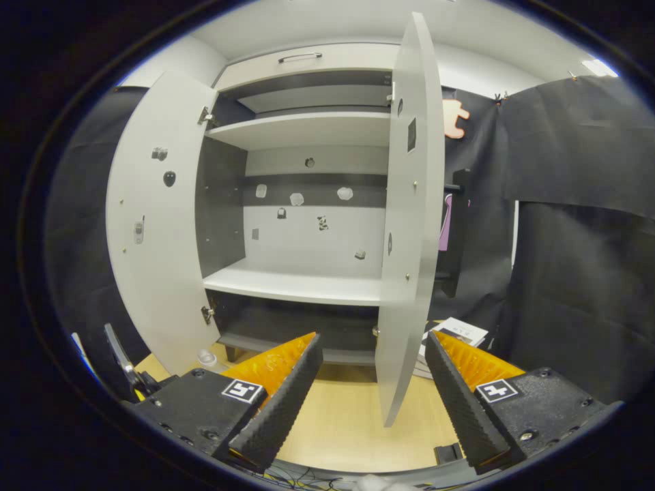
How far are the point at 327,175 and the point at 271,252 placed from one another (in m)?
0.35

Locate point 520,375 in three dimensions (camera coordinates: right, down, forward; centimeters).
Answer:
(8.0, 6.7, 5.0)

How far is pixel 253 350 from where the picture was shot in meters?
0.52

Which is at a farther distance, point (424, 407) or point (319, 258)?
point (319, 258)

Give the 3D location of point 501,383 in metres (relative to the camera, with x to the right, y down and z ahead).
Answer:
(0.068, 0.067, 0.051)

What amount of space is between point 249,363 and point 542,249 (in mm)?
952

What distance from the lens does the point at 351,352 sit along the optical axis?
1.725ft

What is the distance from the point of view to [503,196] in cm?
78.2

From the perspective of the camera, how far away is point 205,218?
1.743 feet

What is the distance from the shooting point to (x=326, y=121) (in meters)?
0.44

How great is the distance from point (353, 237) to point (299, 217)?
195mm

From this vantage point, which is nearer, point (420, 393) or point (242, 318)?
point (420, 393)

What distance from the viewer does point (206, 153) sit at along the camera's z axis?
473 millimetres

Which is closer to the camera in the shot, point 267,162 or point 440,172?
point 440,172

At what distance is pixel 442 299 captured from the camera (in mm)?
946

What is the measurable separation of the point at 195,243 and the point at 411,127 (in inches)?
21.45

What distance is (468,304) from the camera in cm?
90.9
